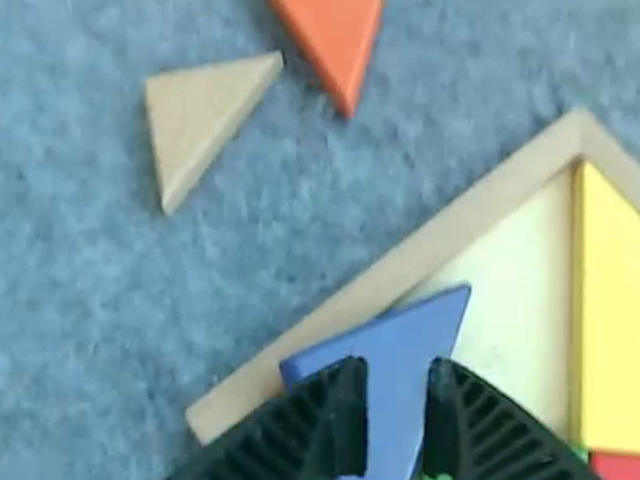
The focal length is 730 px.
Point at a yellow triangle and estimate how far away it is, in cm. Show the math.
Position in the image: (198, 104)
Edges: (151, 78), (228, 137)
Size in pixels = √((228 − 151)² + (137 − 78)²) = 97 px
True size ≈ 2.5 cm
Distance = focal length × true size ÷ size in pixels = 730 × 2.5 ÷ 97 = 18.8 cm
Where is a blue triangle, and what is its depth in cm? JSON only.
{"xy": [398, 346], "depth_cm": 16.6}
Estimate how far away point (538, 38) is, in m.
0.21
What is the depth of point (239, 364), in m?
0.17
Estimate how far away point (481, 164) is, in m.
0.20
